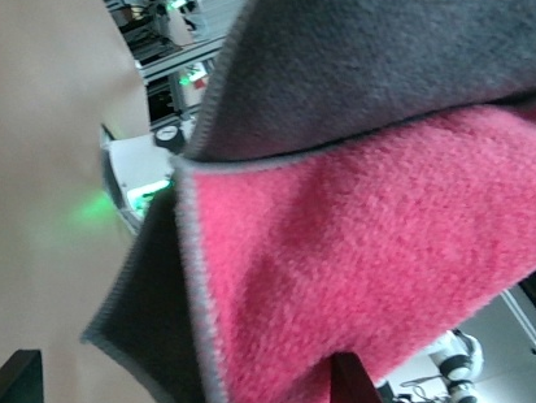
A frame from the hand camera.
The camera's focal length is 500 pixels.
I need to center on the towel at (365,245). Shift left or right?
right
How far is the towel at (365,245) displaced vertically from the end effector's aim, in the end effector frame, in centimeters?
up: 4.2
